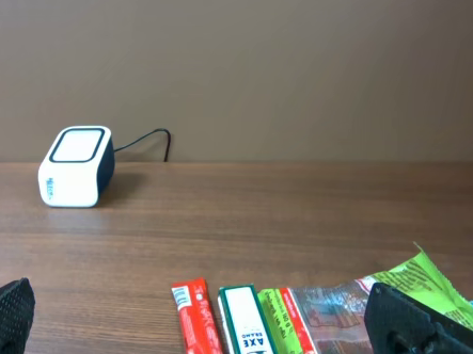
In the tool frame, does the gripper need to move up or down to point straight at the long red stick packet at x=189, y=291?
down
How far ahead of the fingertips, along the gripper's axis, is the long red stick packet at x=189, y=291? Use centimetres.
about 18.8 cm
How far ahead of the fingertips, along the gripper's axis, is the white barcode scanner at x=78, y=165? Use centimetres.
about 38.0 cm
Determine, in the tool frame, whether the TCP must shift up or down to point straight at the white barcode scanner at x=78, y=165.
down
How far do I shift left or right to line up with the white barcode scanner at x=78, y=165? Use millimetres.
175 mm left
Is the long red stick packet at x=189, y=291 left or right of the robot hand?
left
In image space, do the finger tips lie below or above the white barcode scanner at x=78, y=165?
below
